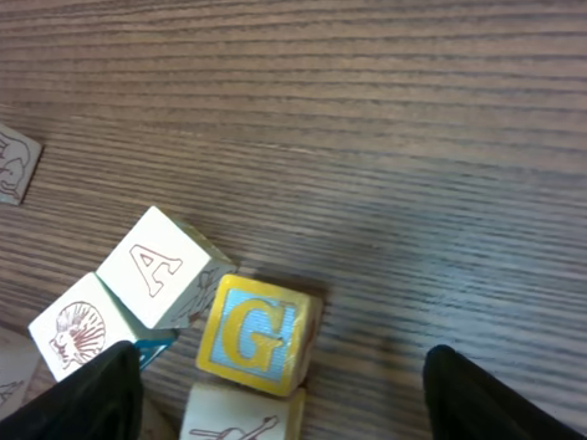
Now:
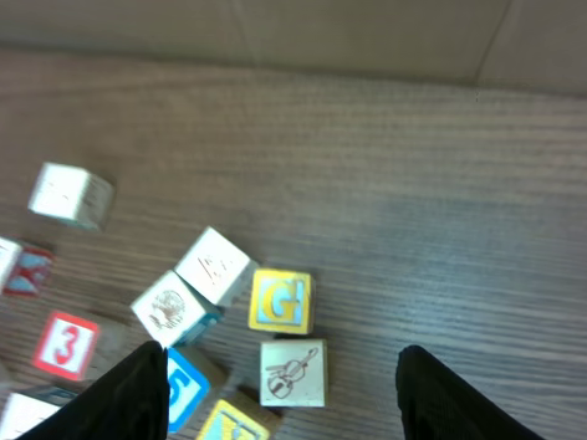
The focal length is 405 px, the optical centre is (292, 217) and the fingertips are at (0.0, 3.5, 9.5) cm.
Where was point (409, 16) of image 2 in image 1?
out of view
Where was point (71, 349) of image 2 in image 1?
out of view
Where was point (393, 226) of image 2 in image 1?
[445, 210]
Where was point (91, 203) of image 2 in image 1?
out of view
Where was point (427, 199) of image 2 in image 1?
[499, 169]
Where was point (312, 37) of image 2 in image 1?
out of view
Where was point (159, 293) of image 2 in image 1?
[68, 307]
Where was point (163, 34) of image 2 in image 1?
out of view
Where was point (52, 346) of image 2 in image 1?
out of view
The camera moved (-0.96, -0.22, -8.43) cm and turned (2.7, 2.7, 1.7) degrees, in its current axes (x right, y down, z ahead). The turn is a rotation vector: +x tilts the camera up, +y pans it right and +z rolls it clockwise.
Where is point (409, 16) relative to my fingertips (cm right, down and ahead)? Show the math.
In image 1: out of view, so can't triangulate
Depth by eye ≈ 21.8 cm
Right of the camera = (x − centre x) × depth / focal length = (409 − 292) × 21.8 / 405 = 6.3 cm
Down from the camera = (y − centre y) × depth / focal length = (16 − 217) × 21.8 / 405 = -10.8 cm
Offset = (right, down, depth) − fingertips = (6.3, -10.8, 21.8) − (0.0, 3.5, 9.5) = (6.3, -14.3, 12.3) cm
Between the fingers? no
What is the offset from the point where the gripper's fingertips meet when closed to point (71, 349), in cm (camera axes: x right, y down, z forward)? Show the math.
In image 1: out of view, so can't triangulate
Depth by eye ≈ 21.2 cm
Right of the camera ≈ -11.7 cm
Down from the camera ≈ 7.0 cm
Offset = (right, down, depth) − fingertips = (-11.7, 7.0, 21.2) − (0.0, 3.5, 9.5) = (-11.7, 3.5, 11.7) cm
Between the fingers? no
